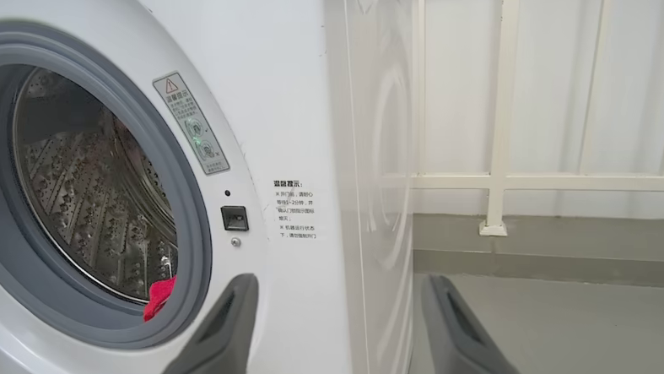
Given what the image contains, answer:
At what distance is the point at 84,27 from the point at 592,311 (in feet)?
3.434

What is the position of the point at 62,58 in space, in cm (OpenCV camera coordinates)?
(-21.8, -10.4, 33.2)

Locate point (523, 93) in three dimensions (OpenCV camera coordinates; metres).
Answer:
(0.489, -0.240, 1.086)

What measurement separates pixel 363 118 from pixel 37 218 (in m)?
0.456

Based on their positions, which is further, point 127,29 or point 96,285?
point 96,285

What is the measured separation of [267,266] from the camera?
13.67 inches

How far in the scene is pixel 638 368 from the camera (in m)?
0.731

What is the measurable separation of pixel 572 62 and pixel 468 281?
59.9 cm

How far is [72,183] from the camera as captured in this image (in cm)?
64.2

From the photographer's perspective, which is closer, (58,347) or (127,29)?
(127,29)

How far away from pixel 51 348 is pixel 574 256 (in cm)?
108.6

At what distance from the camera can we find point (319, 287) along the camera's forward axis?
32.0 cm

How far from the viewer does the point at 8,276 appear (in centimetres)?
45.9

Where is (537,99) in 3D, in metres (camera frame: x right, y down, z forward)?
(0.526, -0.224, 1.083)

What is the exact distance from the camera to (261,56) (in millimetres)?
275

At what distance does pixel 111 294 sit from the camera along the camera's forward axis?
0.539 metres

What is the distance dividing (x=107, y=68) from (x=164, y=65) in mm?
55

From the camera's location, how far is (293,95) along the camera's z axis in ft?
0.911

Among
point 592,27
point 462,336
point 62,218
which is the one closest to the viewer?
point 462,336

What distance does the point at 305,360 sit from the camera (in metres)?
0.347

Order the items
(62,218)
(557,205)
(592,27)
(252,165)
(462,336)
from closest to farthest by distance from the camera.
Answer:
(462,336), (252,165), (62,218), (592,27), (557,205)

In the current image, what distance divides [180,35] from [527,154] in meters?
1.057

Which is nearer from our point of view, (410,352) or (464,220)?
(410,352)
